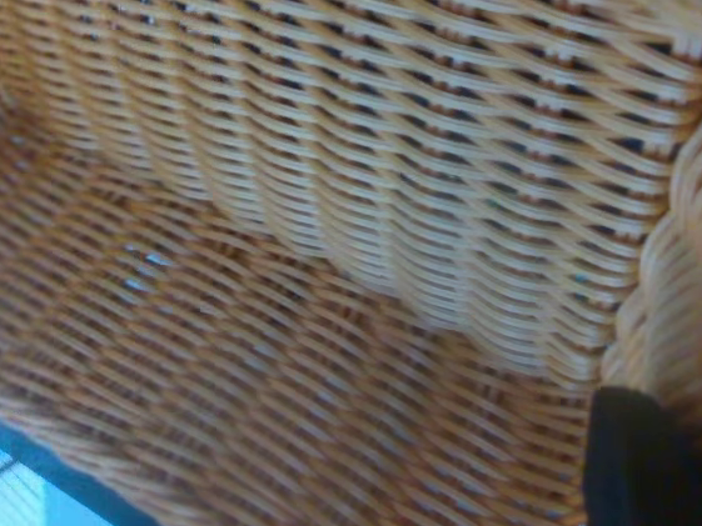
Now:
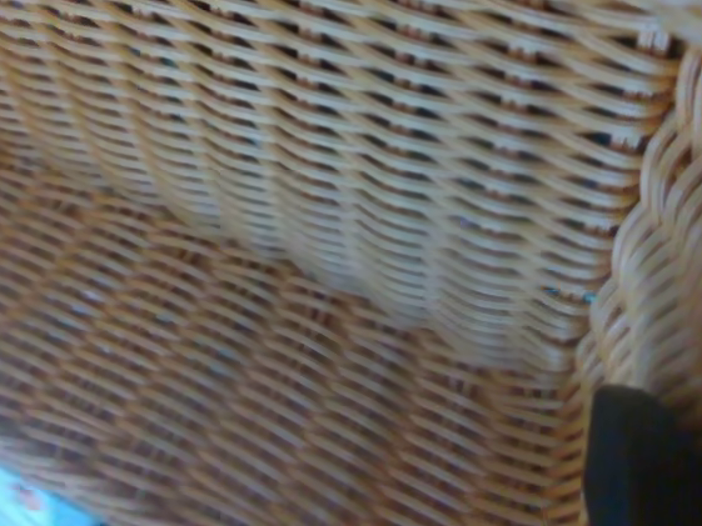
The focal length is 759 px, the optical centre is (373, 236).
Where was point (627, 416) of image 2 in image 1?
on the gripper
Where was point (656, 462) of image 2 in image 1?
on the gripper
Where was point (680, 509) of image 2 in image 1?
on the gripper
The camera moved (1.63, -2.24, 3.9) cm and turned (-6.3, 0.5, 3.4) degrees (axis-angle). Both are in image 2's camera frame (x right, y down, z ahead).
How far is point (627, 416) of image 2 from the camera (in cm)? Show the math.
Match in image 1: it moves with the camera, so can't triangulate
Estimated depth ~ 11.0 cm
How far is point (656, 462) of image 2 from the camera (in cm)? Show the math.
Match in image 1: it moves with the camera, so can't triangulate
Estimated depth ~ 9.8 cm
